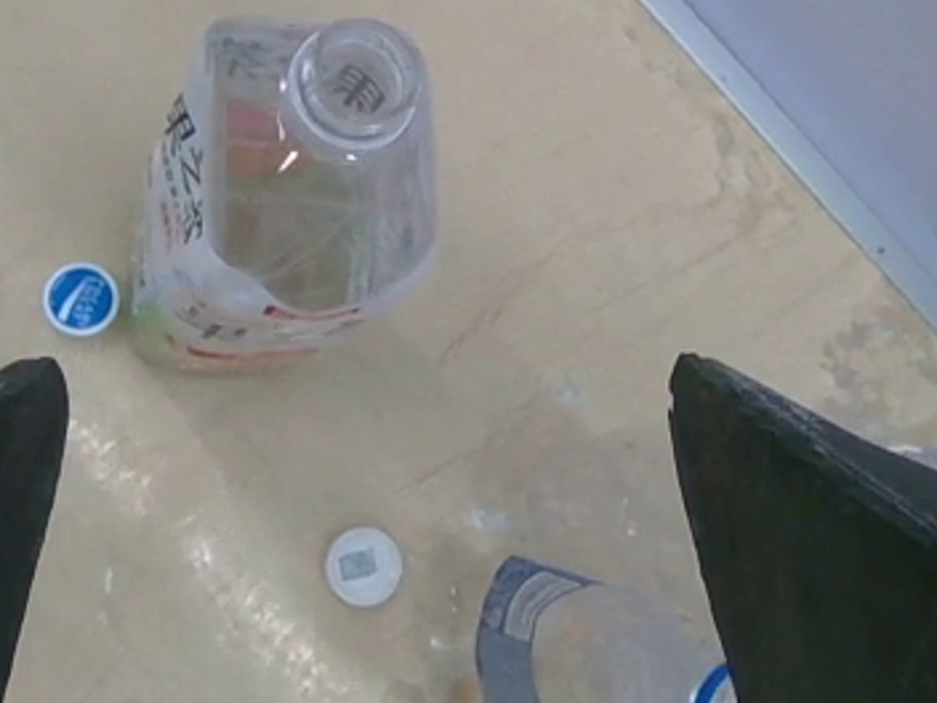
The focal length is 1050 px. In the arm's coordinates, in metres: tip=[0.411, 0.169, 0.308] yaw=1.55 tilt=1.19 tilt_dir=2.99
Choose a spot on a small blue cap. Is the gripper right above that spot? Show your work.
Small blue cap: at (78, 299)
Going straight down, the gripper lands at: (152, 505)
Error right in the picture ≈ -0.035 m
Error up in the picture ≈ 0.076 m
Picture right, in the arm's axes = (cos(yaw), sin(yaw)) = (cos(1.55), sin(1.55)) = (0.021, 1.000)
Picture up, in the arm's axes = (-sin(yaw), cos(yaw)) = (-1.000, 0.021)
Move = error right * picture right + error up * picture up = -0.035 * (0.021, 1.000) + 0.076 * (-1.000, 0.021) = (-0.077, -0.033) m
New position = tip + move = (0.411, 0.169) + (-0.077, -0.033) = (0.334, 0.136) m
Length of the move = sqrt((-0.077)^2 + (-0.033)^2) = 0.084 m
Lined up (within 0.02 m)? 0.084 >= 0.02, so no
